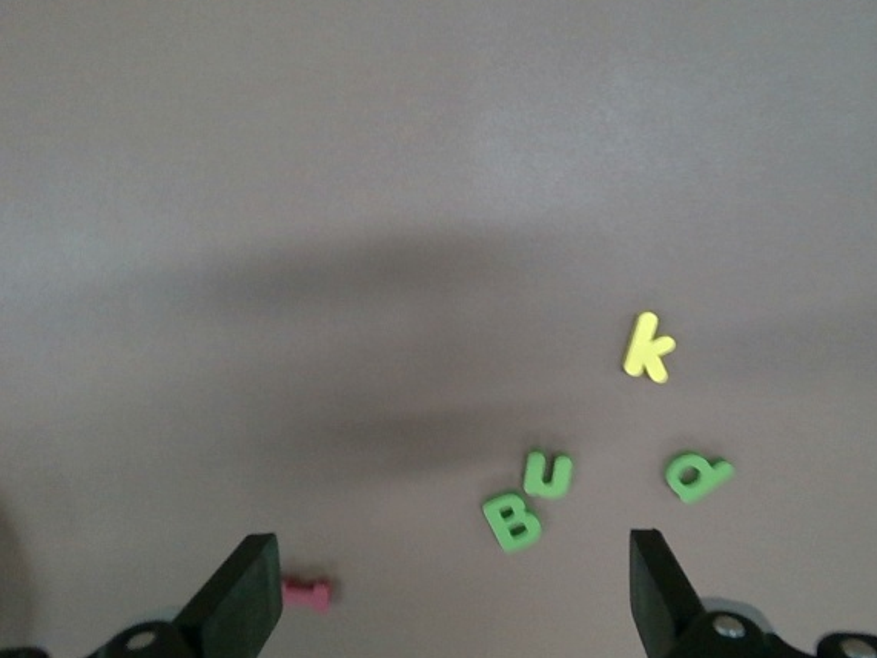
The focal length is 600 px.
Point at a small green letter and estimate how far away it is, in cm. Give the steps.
Location: (516, 528)
Edge pixels: (493, 530), (530, 511)
Apparent size = √((530 - 493)² + (530 - 511)²) = 42 px
Real size ≈ 2.3 cm
Distance from the camera = focal length · real size / apparent size = 600 · 2.3 / 42 = 32.9 cm
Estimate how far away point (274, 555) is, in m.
0.145
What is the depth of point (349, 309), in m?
0.306
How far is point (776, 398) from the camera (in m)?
0.314
